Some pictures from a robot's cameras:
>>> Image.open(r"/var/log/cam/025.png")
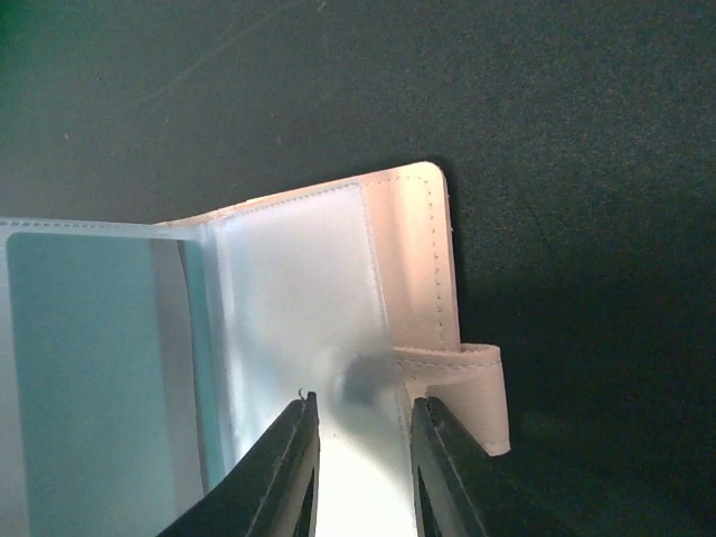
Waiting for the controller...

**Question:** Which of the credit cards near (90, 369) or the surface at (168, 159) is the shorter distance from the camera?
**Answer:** the credit cards near (90, 369)

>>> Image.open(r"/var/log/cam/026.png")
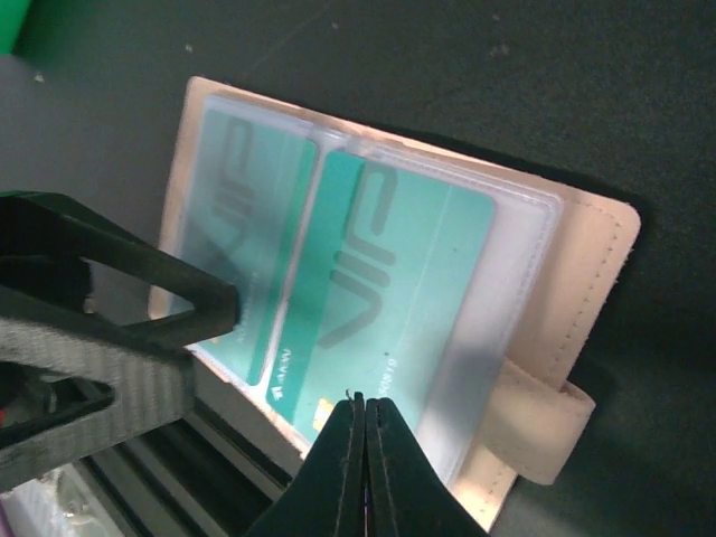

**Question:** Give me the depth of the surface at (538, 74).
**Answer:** approximately 10.1 centimeters

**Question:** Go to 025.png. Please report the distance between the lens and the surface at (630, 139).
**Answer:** approximately 7.9 centimeters

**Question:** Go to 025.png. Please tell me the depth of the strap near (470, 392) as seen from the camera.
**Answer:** approximately 8.5 centimeters

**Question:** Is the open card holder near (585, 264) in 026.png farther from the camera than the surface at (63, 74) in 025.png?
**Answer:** no

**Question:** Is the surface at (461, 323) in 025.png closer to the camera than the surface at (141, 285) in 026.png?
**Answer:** yes

